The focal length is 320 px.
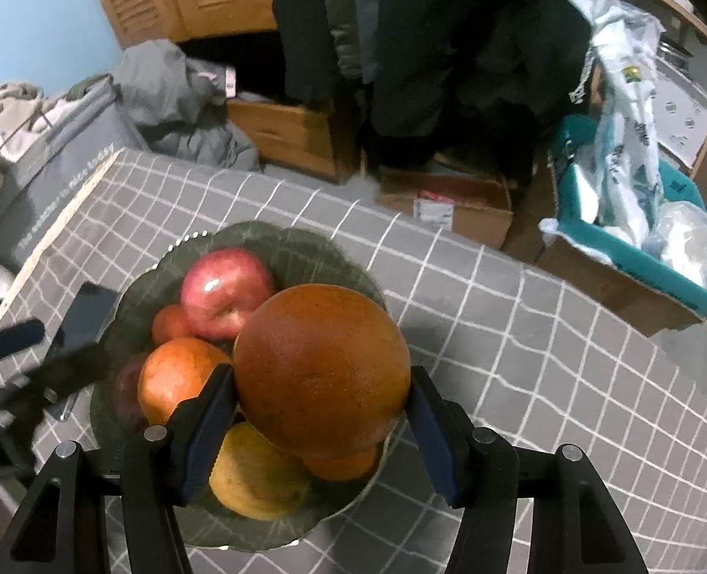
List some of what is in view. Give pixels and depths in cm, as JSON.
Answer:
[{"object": "large round orange", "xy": [321, 365], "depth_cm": 9.0}]

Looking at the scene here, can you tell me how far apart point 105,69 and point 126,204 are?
83.2 cm

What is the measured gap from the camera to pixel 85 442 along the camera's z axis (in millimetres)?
196

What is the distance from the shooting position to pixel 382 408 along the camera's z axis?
9.3 centimetres

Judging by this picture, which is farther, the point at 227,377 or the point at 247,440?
the point at 247,440

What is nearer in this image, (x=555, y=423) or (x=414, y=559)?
(x=414, y=559)

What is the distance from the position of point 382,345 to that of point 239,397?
51 millimetres

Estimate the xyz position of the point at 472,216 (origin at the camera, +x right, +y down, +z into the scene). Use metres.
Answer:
(0.226, -0.131, 0.571)

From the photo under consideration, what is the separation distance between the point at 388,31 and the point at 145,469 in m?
0.447

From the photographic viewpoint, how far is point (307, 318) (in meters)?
0.096

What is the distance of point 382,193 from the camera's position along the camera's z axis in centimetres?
68.8

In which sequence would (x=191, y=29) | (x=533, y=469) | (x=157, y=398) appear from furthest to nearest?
(x=191, y=29), (x=157, y=398), (x=533, y=469)

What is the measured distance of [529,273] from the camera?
0.238 metres

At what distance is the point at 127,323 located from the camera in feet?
0.740

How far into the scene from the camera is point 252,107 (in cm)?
69.5

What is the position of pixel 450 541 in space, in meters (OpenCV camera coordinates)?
(0.066, 0.159, 0.151)

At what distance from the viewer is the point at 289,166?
84.8 cm

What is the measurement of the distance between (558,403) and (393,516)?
0.141 m
